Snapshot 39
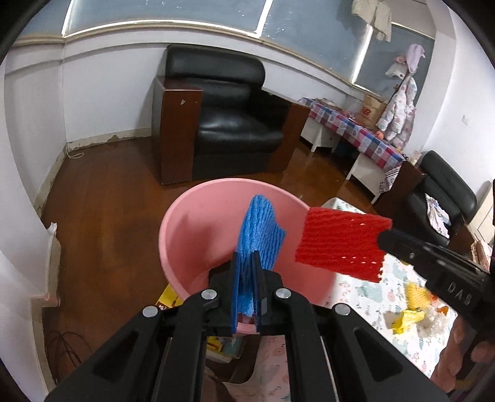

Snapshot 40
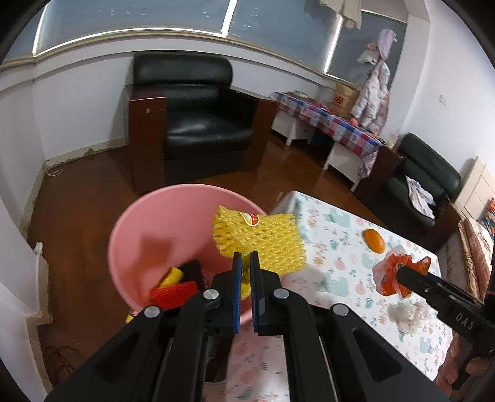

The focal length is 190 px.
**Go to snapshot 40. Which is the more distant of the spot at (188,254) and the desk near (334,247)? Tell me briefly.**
I think the spot at (188,254).

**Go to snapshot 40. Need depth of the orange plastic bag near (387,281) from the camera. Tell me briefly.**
Around 144 mm.

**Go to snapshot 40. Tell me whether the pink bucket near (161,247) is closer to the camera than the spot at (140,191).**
Yes

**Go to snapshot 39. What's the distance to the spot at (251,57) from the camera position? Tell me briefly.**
I'd estimate 1204 mm.

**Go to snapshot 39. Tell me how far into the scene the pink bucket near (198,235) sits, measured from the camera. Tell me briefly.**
309 mm, roughly.

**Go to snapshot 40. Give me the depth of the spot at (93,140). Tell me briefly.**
About 1129 mm from the camera.

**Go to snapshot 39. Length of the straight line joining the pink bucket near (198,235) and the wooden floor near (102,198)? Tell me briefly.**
Looks like 883 mm.

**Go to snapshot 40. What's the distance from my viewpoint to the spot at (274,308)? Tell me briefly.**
Depth: 73 mm.

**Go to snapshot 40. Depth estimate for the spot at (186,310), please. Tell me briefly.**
Roughly 66 mm.

